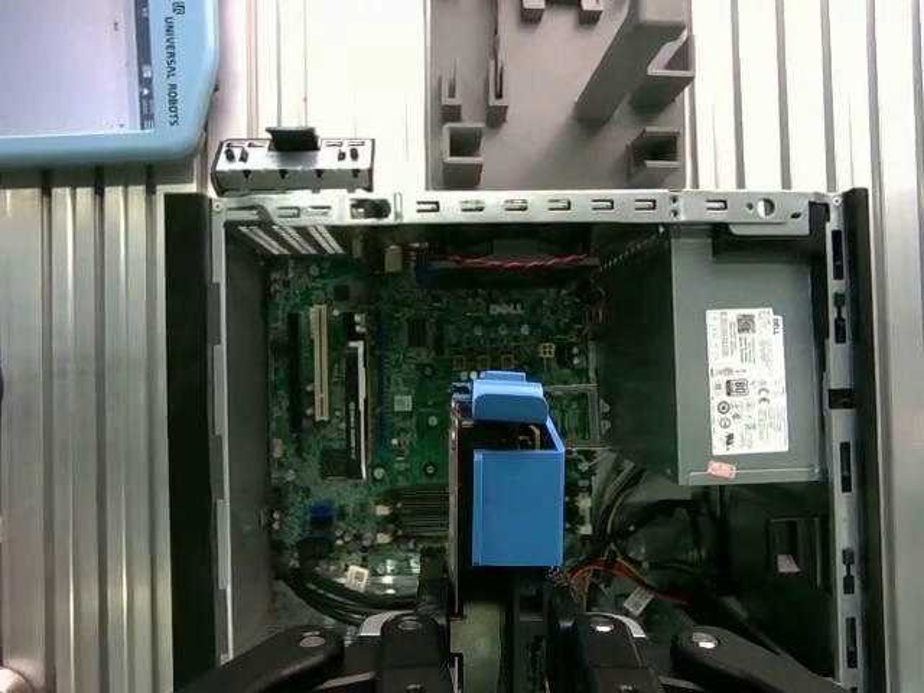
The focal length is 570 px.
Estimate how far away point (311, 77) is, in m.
0.452
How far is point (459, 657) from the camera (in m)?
0.132
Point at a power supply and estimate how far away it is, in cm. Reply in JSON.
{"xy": [738, 368], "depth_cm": 30.5}
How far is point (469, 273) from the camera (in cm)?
32.3
